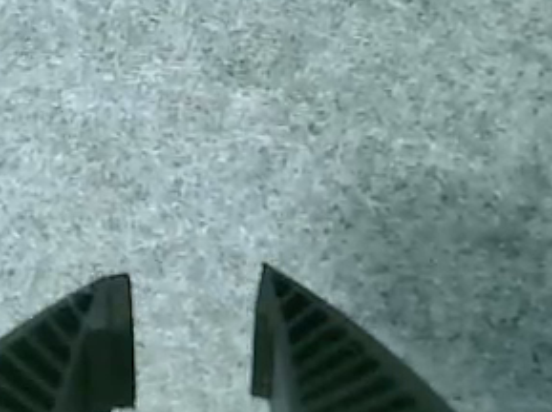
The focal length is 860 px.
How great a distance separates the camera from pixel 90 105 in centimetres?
19.2

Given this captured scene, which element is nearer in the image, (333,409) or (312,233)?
(333,409)

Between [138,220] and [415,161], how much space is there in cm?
6.1

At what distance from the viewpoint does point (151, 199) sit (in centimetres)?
18.8

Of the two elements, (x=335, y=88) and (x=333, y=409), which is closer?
(x=333, y=409)

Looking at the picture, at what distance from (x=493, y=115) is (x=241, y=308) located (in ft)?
0.212

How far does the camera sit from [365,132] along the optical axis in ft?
0.596

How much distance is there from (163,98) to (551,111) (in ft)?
0.263

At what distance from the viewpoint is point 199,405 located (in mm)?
184

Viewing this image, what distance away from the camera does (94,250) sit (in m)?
0.190

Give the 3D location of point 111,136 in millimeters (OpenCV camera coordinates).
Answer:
(-37, -16, 191)

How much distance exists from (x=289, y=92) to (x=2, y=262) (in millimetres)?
76

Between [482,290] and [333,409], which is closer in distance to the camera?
[333,409]

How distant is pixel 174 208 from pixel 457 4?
7.3 centimetres

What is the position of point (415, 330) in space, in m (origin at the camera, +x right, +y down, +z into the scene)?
(0.027, 0.025, 0.178)

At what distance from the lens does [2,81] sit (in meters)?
0.196

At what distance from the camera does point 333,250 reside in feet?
0.595

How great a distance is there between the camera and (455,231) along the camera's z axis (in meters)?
0.178

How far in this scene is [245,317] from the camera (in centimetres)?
18.3

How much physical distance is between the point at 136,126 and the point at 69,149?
0.66 inches

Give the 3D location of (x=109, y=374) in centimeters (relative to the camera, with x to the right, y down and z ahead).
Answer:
(-2.3, 2.3, 11.9)
